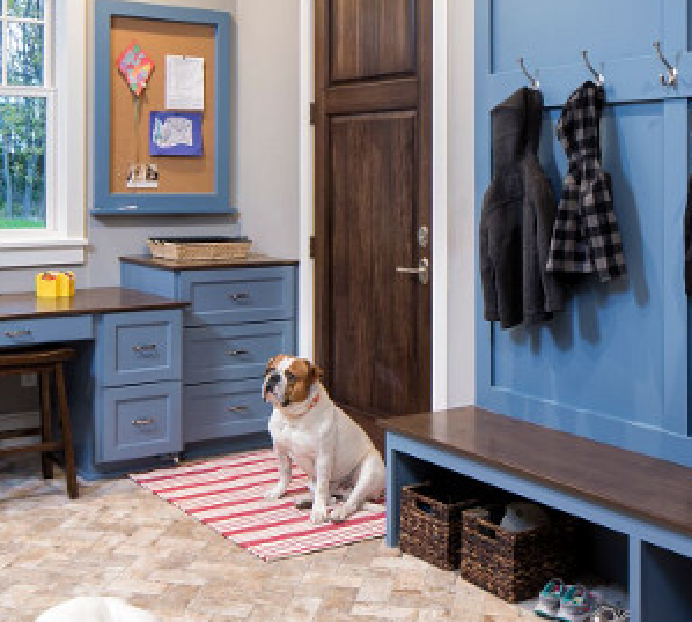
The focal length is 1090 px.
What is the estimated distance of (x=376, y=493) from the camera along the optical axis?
13.8 feet

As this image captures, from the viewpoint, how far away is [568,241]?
342cm

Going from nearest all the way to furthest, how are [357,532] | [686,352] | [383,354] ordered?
[686,352], [357,532], [383,354]

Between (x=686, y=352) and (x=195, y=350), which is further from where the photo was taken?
(x=195, y=350)

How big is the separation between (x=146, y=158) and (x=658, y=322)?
9.69 feet

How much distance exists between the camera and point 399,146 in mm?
4590

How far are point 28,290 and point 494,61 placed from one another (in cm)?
250

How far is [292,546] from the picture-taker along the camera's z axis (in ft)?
12.3

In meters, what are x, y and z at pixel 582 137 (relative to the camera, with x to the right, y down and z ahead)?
(0.73, -0.54, 3.40)

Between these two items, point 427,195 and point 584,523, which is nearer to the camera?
point 584,523

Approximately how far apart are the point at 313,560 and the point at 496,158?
148 cm

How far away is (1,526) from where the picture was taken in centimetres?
399

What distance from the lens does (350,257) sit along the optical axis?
491 cm

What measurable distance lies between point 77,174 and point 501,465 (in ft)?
9.28

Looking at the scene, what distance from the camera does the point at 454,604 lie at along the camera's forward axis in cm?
328

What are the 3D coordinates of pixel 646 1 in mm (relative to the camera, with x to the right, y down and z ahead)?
(890, -918, 3267)

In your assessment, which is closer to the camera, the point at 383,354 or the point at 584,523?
the point at 584,523

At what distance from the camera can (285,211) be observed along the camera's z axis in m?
5.36

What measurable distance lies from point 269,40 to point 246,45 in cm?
21

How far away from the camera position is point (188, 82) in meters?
5.49

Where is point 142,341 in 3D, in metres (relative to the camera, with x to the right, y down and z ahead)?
(-0.87, 0.13, 4.64)

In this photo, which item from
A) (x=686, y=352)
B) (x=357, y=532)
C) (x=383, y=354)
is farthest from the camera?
(x=383, y=354)

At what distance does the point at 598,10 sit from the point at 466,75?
2.79 feet
